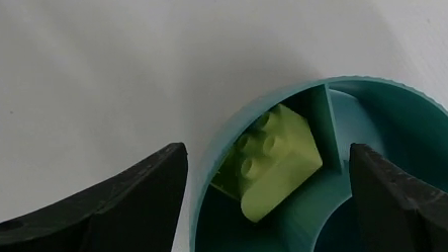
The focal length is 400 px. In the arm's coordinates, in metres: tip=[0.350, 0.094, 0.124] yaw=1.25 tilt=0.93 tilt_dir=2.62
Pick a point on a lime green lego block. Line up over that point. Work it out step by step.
Lime green lego block: at (276, 158)
Where the gripper would land: (253, 147)
Offset right in the image: about 0.007 m
Offset up in the image: about -0.004 m
Image right, in the arm's axes = (cos(yaw), sin(yaw)) = (cos(1.25), sin(1.25)) = (0.315, 0.949)
Image up, in the arm's axes = (-sin(yaw), cos(yaw)) = (-0.949, 0.315)
Move = offset right * image right + offset up * image up = 0.007 * (0.315, 0.949) + (-0.004) * (-0.949, 0.315) = (0.006, 0.005) m
New position = tip + move = (0.350, 0.094) + (0.006, 0.005) = (0.356, 0.099) m
Length of the move = sqrt(0.006^2 + 0.005^2) = 0.008 m
Lined up before the move (within 0.02 m)? 0.008 < 0.02, so yes
